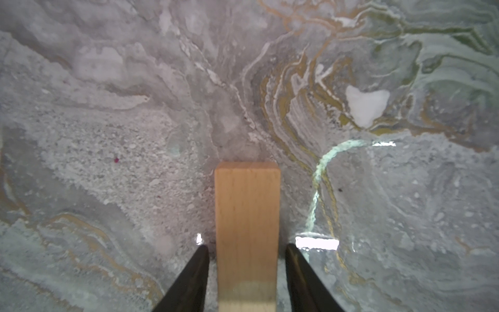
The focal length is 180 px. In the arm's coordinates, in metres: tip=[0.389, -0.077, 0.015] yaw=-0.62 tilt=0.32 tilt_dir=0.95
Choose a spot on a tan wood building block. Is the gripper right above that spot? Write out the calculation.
Tan wood building block: at (246, 216)
Spot straight below the gripper: (247, 252)
Offset right in the picture ≈ -0.001 m
Offset up in the picture ≈ 0.027 m
Picture right, in the arm's axes = (cos(yaw), sin(yaw)) = (cos(-0.62), sin(-0.62)) = (0.814, -0.581)
Picture up, in the arm's axes = (-sin(yaw), cos(yaw)) = (0.581, 0.814)
Move = offset right × picture right + offset up × picture up = -0.001 × (0.814, -0.581) + 0.027 × (0.581, 0.814) = (0.015, 0.023) m
Target = tip + move = (0.389, -0.077) + (0.015, 0.023) = (0.404, -0.054) m
Distance to move = √(0.015² + 0.023²) = 0.027 m
Lined up (within 0.02 m)? 0.027 ≥ 0.02, so no
